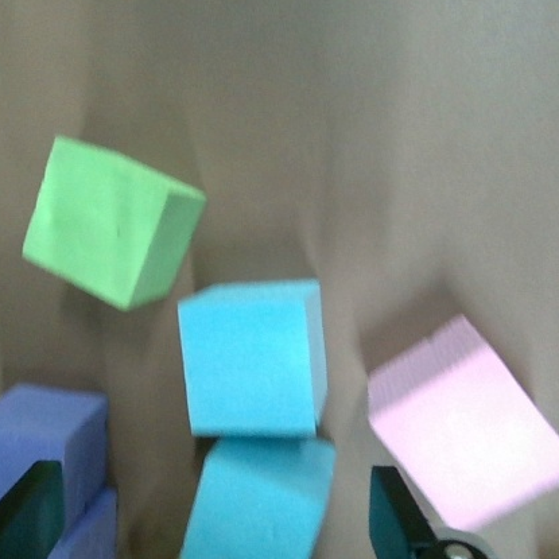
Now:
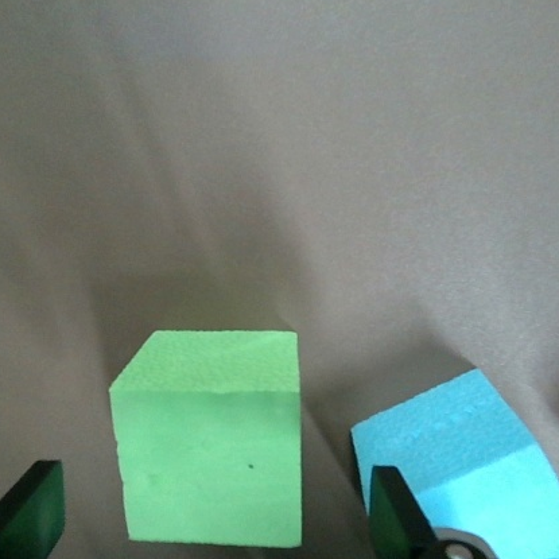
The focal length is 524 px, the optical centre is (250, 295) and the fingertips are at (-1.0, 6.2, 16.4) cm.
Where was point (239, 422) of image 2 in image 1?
[124, 198]
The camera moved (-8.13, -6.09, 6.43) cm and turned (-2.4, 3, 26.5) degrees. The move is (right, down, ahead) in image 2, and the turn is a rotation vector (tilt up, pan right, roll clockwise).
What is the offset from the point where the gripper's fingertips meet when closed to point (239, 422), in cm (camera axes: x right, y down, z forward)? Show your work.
In image 1: (124, 198)
Lens distortion: small
With the camera's turn undone = (124, 198) rotated by (2.4, -3, -26.5) degrees = (59, 249)
Parallax in x = 59 - 239 = -180 px
Pixels from centre = 59 - 250 = -191 px
Depth = (focal length * move right - pixels from centre * move ahead) / parallax = (524 * (-8.13) - (-191) * 6.43) / (-180) = (-4260.12 - (-1228.13)) / (-180) = -3031.99 / (-180) = 16.8 cm
Right of the camera = (x - centre x) * depth / focal length = (239 - 250) * 16.8 / 524 = -0.4 cm
Down from the camera = (y - centre y) * depth / focal length = (422 - 295) * 16.8 / 524 = 4.1 cm
From the fingertips = (right, down, depth) - fingertips = (-0.4, 4.1, 16.8) - (-1.0, 6.2, 16.4) = (0.6, -2.1, 0.4) cm
Is that point where the fingertips would close? no
